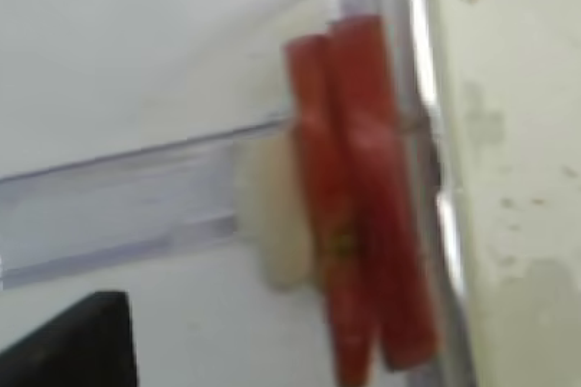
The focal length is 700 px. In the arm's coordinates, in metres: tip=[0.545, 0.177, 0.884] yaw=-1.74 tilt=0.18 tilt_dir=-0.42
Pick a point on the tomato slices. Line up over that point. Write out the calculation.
Tomato slices: pixel (358, 252)
Going straight down, the gripper lands at: (366, 258)
Offset right in the image ≈ -0.001 m
Offset up in the image ≈ 0.000 m
Image right, in the arm's axes = (cos(yaw), sin(yaw)) = (cos(-1.74), sin(-1.74)) = (-0.168, -0.986)
Image up, in the arm's axes = (-sin(yaw), cos(yaw)) = (0.986, -0.168)
Move = offset right * image right + offset up * image up = -0.001 * (-0.168, -0.986) + 0.000 * (0.986, -0.168) = (0.000, 0.001) m
Target = tip + move = (0.545, 0.177) + (0.000, 0.001) = (0.545, 0.178) m
Distance to move = sqrt(0.000^2 + 0.001^2) = 0.001 m
Lined up already (within 0.02 m)? 0.001 < 0.02, so yes
